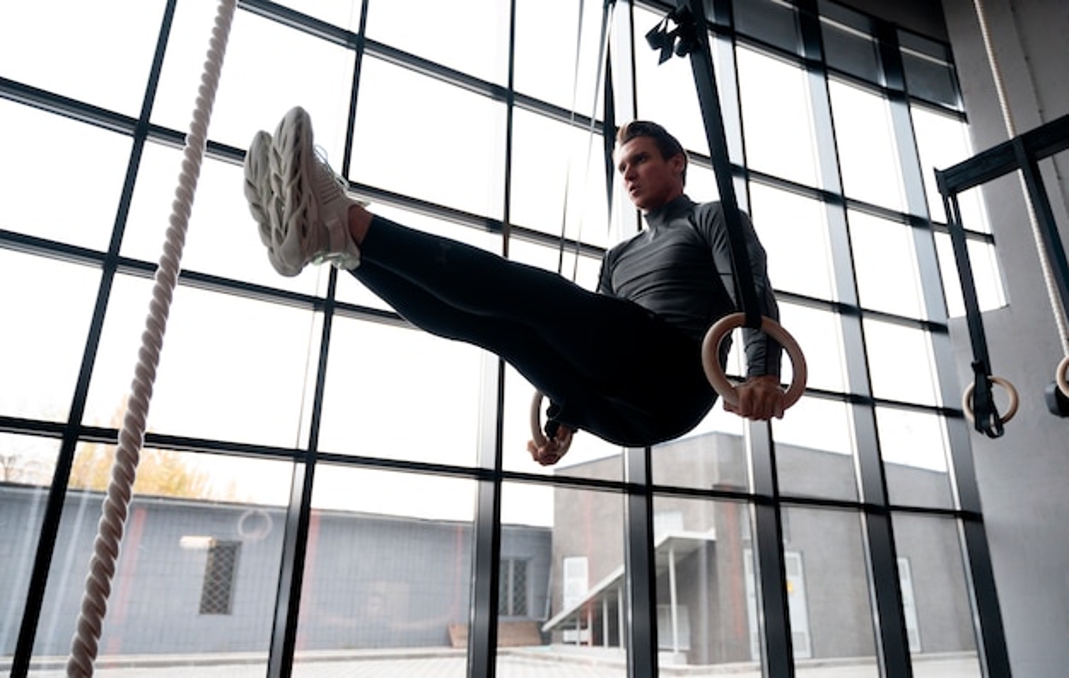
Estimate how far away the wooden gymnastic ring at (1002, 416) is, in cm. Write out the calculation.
Opposite edges: (961, 400), (1020, 400)
Actual size ≈ 22.6 cm
Apparent size = 1020 - 961 = 59 px
Focal length ≈ 720 px
Distance from the camera = focal length × actual size / apparent size = 720 × 22.6 / 59 = 275.8 cm
